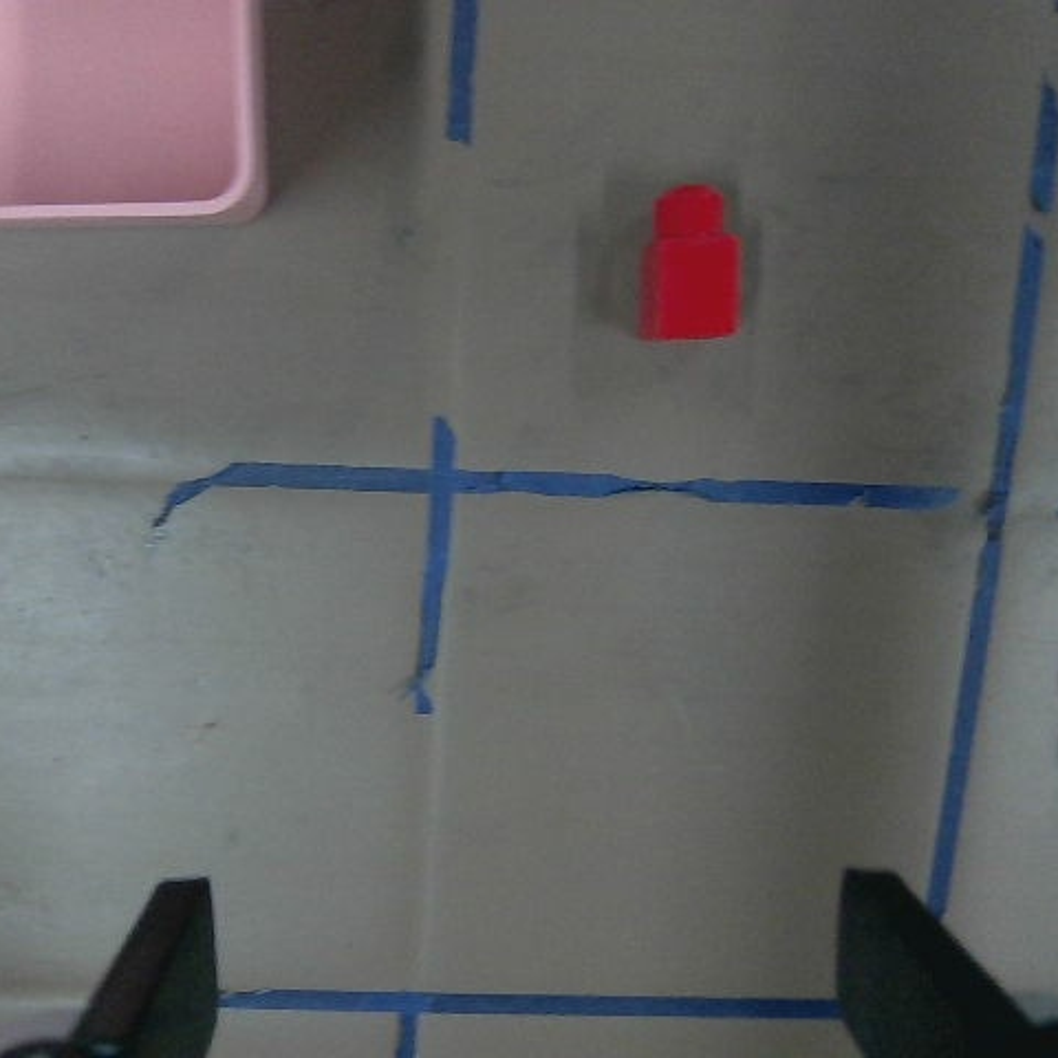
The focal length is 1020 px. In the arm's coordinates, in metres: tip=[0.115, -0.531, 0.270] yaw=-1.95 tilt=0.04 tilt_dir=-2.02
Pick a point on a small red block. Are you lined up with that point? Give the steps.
Small red block: pixel (693, 254)
Spot straight below the gripper: (455, 601)
Offset right in the image ≈ 0.089 m
Offset up in the image ≈ 0.135 m
Image right, in the arm's axes = (cos(yaw), sin(yaw)) = (cos(-1.95), sin(-1.95)) = (-0.370, -0.929)
Image up, in the arm's axes = (-sin(yaw), cos(yaw)) = (0.929, -0.370)
Move = offset right * image right + offset up * image up = 0.089 * (-0.370, -0.929) + 0.135 * (0.929, -0.370) = (0.092, -0.133) m
New position = tip + move = (0.115, -0.531) + (0.092, -0.133) = (0.207, -0.664) m
Distance to move = sqrt(0.092^2 + (-0.133)^2) = 0.162 m
Lined up (within 0.02 m)? 0.162 >= 0.02, so no
